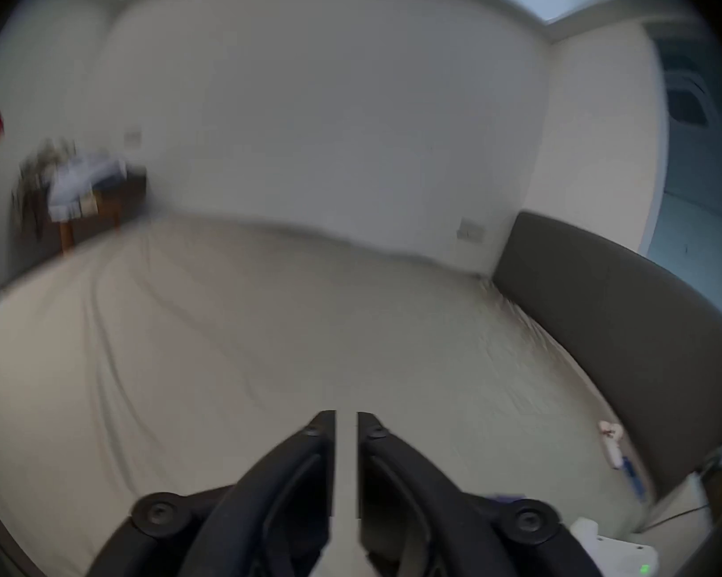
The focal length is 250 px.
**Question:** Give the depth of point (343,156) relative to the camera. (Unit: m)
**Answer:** 1.16 m

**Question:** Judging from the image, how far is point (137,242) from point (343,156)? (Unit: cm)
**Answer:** 101 cm

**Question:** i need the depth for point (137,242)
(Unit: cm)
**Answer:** 69 cm

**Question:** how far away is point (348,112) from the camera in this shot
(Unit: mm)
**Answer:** 1069 mm

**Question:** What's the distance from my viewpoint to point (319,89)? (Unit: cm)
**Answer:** 101 cm

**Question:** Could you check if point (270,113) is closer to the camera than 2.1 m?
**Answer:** yes

